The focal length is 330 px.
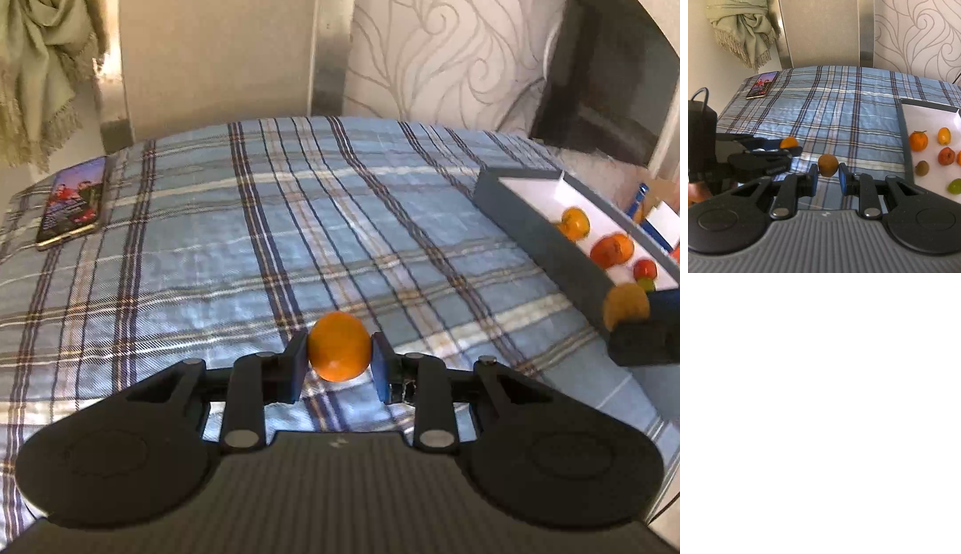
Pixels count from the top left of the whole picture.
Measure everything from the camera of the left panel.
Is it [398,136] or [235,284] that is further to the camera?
[398,136]

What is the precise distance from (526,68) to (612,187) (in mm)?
853

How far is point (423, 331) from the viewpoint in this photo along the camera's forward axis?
0.200 m

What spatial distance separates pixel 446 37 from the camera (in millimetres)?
477

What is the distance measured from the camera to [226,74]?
39.1cm

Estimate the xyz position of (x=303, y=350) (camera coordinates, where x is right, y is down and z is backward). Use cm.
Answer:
(-1.4, 2.8, -12.5)

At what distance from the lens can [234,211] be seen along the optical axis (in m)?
0.269

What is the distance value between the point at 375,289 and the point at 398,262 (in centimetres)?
3.6

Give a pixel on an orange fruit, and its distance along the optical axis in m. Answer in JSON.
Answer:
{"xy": [338, 346], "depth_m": 0.133}

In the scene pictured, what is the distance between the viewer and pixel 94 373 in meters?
0.147

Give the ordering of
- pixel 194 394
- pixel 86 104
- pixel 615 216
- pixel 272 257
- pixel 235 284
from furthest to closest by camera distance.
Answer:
pixel 86 104 → pixel 615 216 → pixel 272 257 → pixel 235 284 → pixel 194 394

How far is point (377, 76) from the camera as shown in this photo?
0.509 metres

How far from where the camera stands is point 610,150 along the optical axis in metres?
0.721

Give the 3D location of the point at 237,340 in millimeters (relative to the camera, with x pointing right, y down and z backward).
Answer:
(-58, 37, -181)

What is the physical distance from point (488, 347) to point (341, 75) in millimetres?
436

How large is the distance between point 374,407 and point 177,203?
237 mm

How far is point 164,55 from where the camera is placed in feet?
1.101

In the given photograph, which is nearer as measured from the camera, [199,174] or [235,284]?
[235,284]
